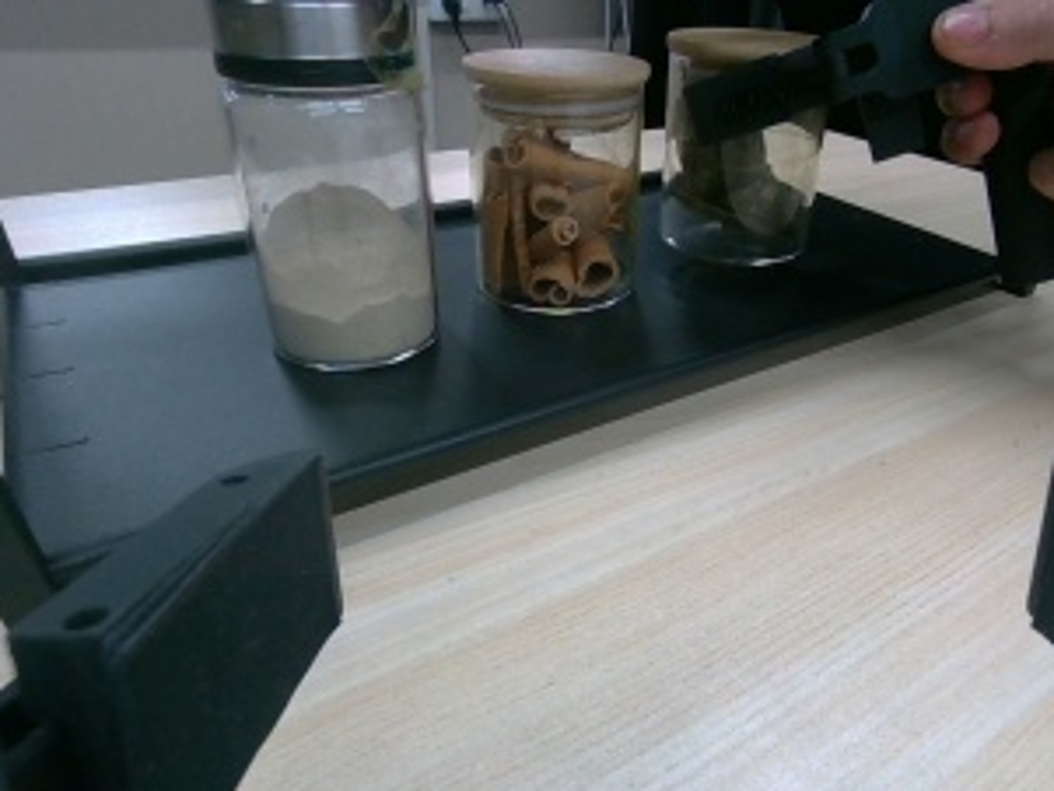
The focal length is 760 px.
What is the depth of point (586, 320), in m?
0.291
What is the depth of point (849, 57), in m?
0.271
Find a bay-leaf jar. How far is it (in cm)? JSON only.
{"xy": [740, 148], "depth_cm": 31.9}
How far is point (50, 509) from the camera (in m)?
0.182
